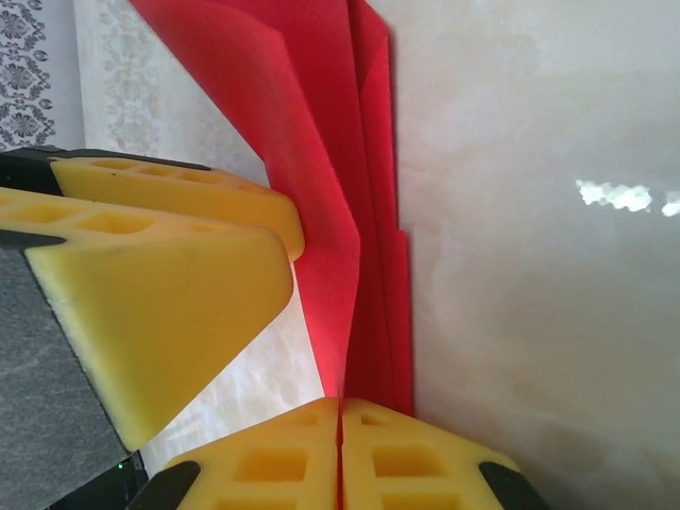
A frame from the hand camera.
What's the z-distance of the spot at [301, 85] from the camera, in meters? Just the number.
0.083
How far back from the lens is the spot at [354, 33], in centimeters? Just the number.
8.5
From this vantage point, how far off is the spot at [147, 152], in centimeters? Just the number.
25.7
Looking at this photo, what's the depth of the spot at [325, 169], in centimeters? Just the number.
8.8
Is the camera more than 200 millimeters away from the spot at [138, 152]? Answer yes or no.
yes
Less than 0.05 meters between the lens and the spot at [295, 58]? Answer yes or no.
no
